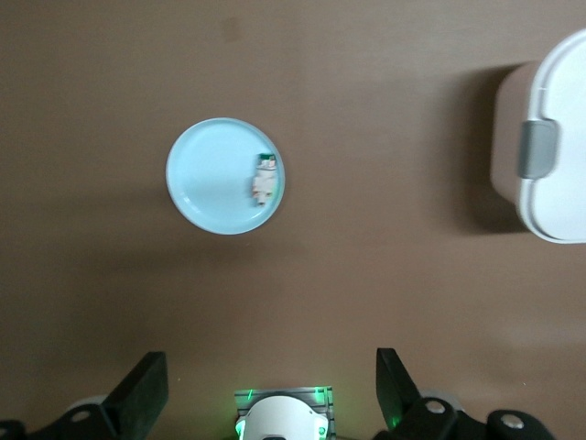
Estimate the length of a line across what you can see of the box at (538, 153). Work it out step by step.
True span ≈ 19.9 cm
Edges: (538, 62), (538, 236)
Span in the image = 236 − 62 = 174 px
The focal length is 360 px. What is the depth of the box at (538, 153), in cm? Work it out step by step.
Depth = focal length × true span / span in the image = 360 × 19.9 / 174 = 41.2 cm
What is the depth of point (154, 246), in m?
0.617
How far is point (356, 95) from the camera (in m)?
0.529
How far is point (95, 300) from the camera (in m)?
0.657
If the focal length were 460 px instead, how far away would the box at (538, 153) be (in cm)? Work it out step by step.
Depth = focal length × true span / span in the image = 460 × 19.9 / 174 = 52.6 cm
